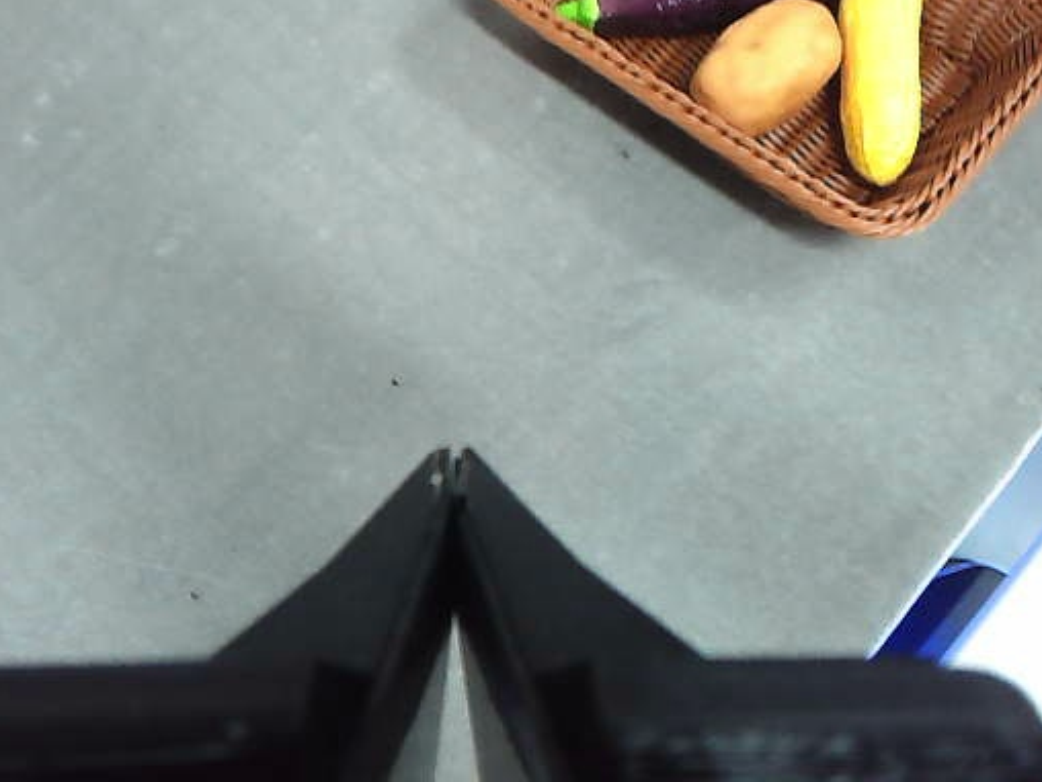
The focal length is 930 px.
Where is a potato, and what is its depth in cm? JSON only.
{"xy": [772, 62], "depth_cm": 48.1}
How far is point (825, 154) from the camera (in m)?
0.512
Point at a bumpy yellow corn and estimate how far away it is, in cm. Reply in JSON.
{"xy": [880, 3], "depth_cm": 49.5}
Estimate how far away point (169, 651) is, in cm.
46.0
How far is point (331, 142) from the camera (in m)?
0.580
